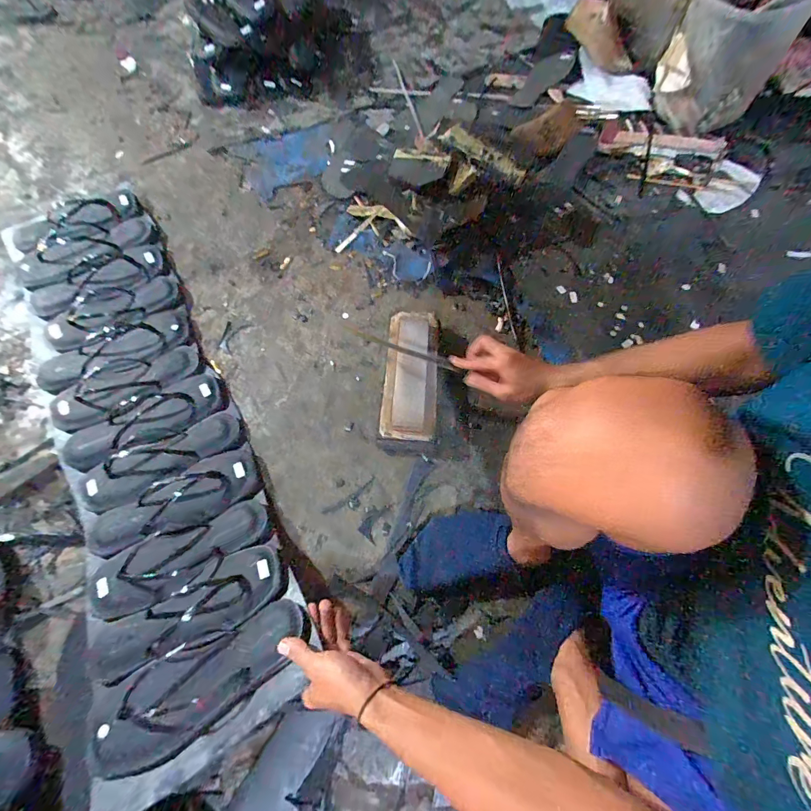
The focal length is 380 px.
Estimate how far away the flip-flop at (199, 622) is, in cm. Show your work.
Opposite edges: (90, 668), (283, 563)
Actual span: about 29.1 cm
Span in pixels = sqrt((283 - 90)^2 + (668 - 563)^2) = 220 px
Depth = focal length * actual span / span in pixels = 380 * 29.1 / 220 = 50.3 cm
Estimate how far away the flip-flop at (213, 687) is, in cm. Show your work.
Opposite edges: (92, 749), (310, 632)
Actual span: about 29.4 cm
Span in pixels = sqrt((310 - 92)^2 + (749 - 632)^2) = 247 px
Depth = focal length * actual span / span in pixels = 380 * 29.4 / 247 = 45.2 cm
